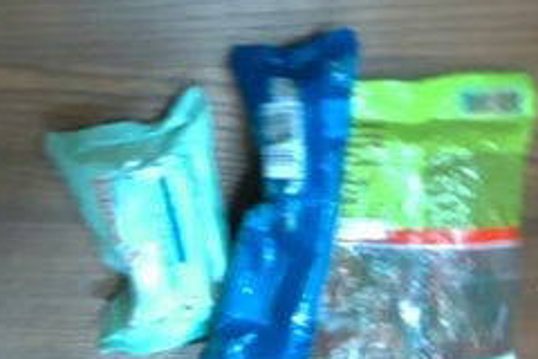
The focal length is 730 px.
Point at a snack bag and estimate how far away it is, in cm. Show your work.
Pixel: (140, 169)
Opposite edges: (125, 122), (187, 343)
Apparent size = sqrt((187 - 125)^2 + (343 - 122)^2) = 230 px
Real size: about 11.4 cm
Depth = focal length * real size / apparent size = 730 * 11.4 / 230 = 36.2 cm
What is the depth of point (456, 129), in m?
0.379
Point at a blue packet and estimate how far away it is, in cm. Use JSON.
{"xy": [294, 79], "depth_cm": 34.0}
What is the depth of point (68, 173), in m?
0.343
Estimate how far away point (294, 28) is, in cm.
36.8
